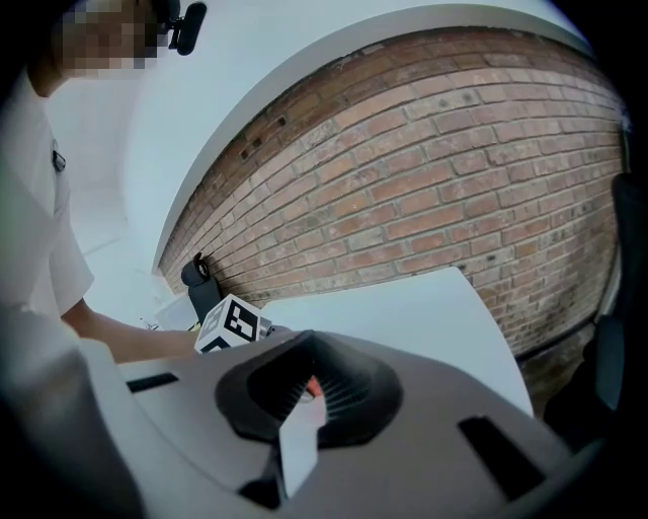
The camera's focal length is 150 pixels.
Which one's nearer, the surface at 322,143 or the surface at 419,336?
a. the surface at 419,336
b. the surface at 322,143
a
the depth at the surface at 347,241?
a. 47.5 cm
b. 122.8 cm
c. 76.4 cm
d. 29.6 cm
a
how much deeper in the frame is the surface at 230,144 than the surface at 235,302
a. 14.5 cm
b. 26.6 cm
b
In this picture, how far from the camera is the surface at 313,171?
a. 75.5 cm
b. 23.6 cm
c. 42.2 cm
c
